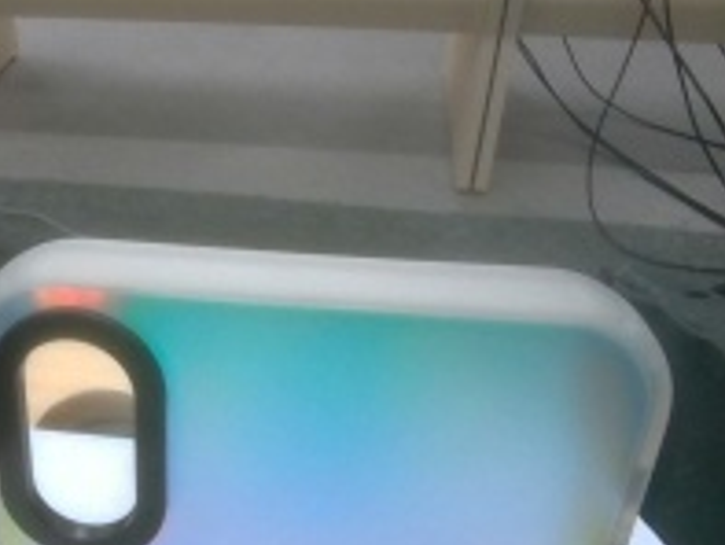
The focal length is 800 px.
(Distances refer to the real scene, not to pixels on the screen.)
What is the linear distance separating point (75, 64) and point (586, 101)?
1269 millimetres

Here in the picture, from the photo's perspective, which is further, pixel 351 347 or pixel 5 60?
pixel 5 60

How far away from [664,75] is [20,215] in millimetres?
1361

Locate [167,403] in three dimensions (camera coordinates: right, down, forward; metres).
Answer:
(-0.017, 0.012, 0.070)

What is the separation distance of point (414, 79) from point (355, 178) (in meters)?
0.51

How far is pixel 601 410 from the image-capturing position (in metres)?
0.08

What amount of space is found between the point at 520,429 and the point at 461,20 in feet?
4.91

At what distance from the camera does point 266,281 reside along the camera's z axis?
0.222 feet

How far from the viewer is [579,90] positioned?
1.97 meters

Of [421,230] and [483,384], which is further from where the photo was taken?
[421,230]

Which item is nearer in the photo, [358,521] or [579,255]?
[358,521]

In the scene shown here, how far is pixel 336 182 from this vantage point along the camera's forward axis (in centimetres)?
164.1

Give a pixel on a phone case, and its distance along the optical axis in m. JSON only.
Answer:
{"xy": [318, 473], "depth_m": 0.075}

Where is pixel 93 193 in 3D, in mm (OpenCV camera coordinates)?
(-539, -159, 1541)

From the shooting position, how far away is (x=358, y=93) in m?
1.98

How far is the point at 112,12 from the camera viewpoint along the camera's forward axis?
1445 mm

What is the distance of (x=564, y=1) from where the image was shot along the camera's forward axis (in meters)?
1.40

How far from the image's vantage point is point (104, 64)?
2.02m
